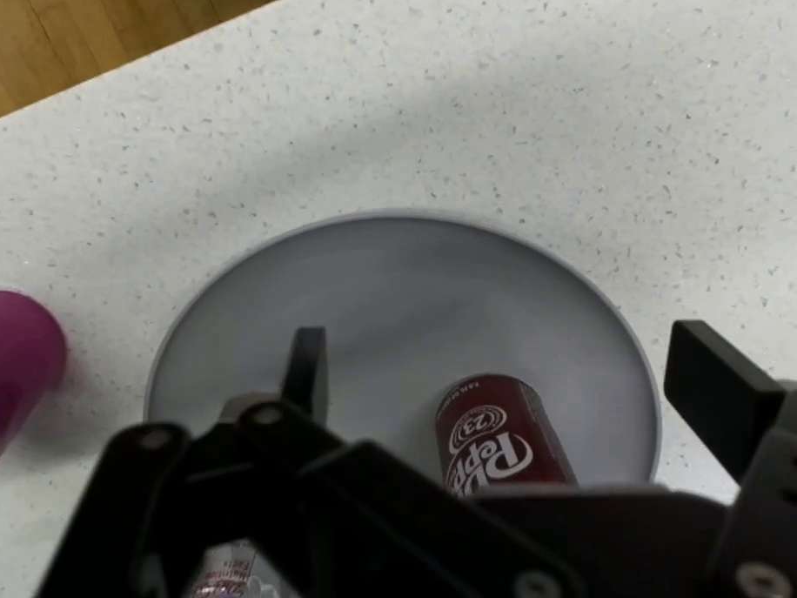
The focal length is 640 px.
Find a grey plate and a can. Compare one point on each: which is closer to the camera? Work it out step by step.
Grey plate: at (444, 303), depth ≈ 30.9 cm
Can: at (494, 431), depth ≈ 27.6 cm
Comparison: 27.6 < 30.9
Closer: can
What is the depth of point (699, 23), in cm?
26.0
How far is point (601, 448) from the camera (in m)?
0.34
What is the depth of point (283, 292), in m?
0.31
